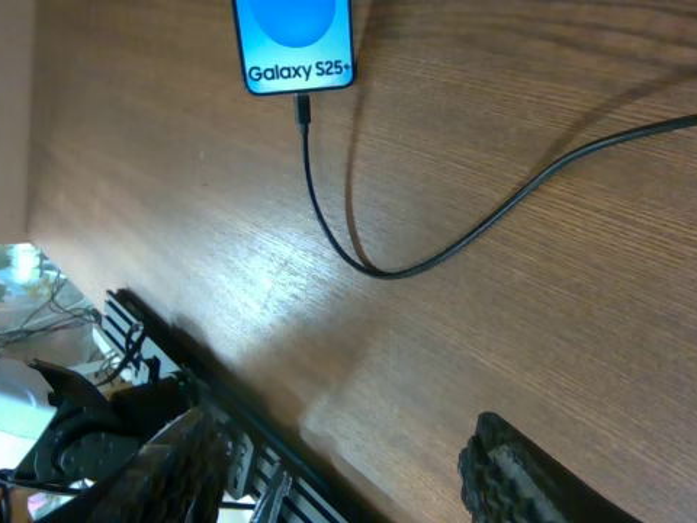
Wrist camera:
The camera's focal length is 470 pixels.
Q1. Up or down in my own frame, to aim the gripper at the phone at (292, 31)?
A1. up

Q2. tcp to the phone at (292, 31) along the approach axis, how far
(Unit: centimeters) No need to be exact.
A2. 25 centimeters

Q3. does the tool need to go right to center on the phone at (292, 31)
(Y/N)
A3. N

